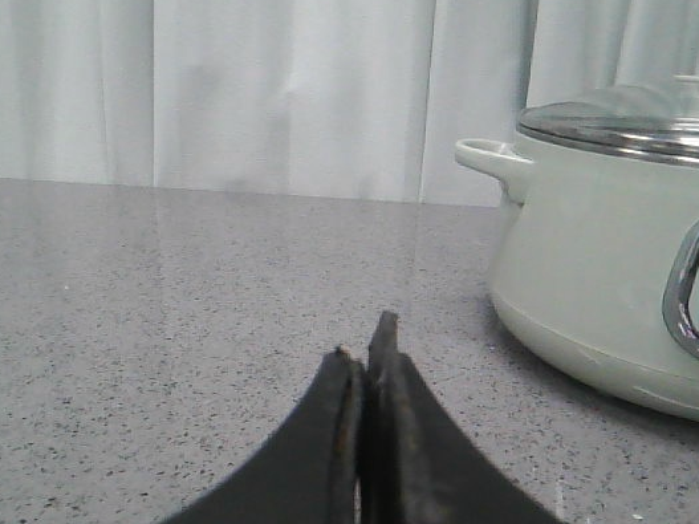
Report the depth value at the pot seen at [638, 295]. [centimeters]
30.2 centimeters.
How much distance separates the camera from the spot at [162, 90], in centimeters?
74.9 centimeters.
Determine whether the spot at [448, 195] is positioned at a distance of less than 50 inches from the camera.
Yes.
